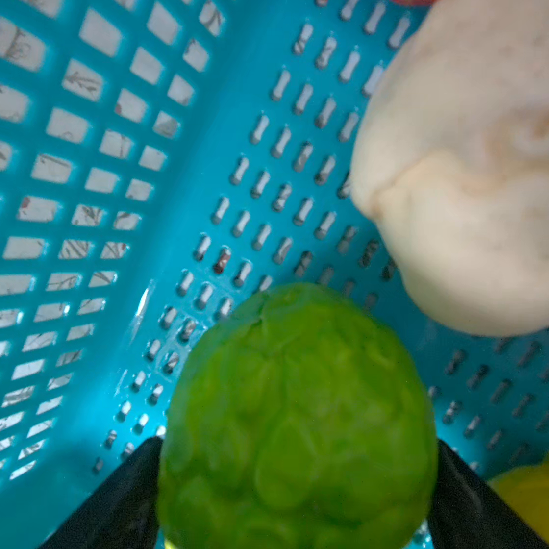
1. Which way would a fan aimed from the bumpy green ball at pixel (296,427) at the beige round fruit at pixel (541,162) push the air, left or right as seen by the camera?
right
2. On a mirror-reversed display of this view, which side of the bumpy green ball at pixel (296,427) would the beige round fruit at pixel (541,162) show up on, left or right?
left
